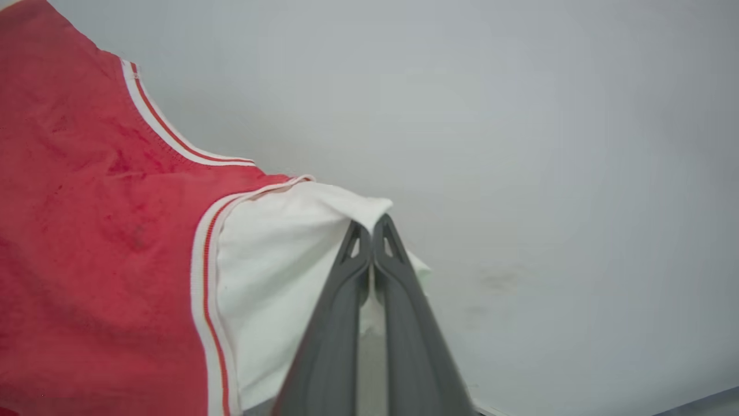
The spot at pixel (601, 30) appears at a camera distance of 0.295m.
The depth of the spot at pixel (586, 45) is 0.302m.
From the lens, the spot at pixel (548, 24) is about 0.305m away.
